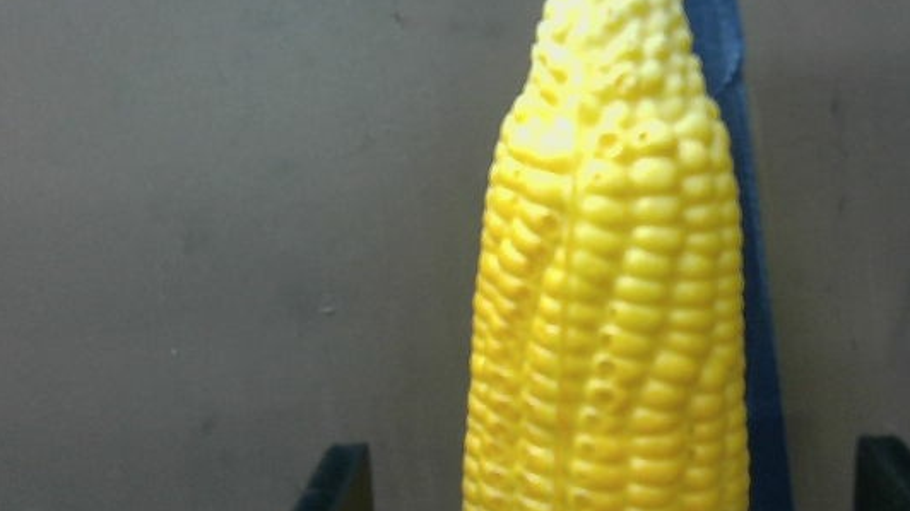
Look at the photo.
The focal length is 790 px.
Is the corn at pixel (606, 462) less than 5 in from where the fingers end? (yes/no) yes
